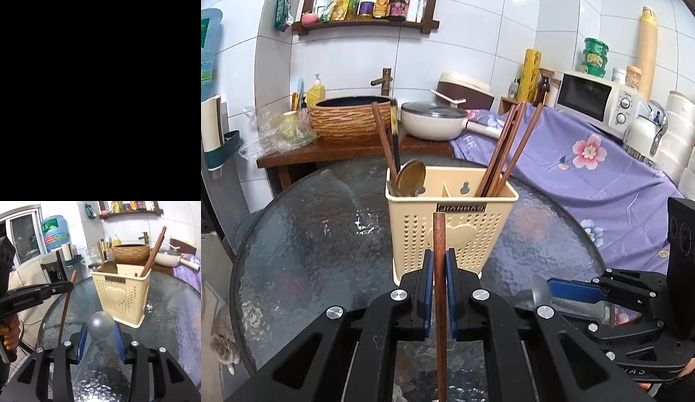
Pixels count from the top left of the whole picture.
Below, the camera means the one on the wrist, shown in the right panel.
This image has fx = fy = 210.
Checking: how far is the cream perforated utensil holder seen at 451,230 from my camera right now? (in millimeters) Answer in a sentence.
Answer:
The cream perforated utensil holder seen at 451,230 has a depth from the camera of 227 mm.
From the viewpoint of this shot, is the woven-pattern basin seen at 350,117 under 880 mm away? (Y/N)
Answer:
Y.
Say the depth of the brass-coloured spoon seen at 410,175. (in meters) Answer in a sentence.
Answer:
The brass-coloured spoon seen at 410,175 has a depth from the camera of 0.23 m.
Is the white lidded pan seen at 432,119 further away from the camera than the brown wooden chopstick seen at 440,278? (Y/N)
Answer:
Y.
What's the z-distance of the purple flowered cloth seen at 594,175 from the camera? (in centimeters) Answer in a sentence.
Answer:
The purple flowered cloth seen at 594,175 lies at roughly 66 cm from the camera.
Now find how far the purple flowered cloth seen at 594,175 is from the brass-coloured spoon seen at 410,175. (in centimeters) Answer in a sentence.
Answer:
The actual distance between the brass-coloured spoon seen at 410,175 and the purple flowered cloth seen at 594,175 is close to 75 cm.
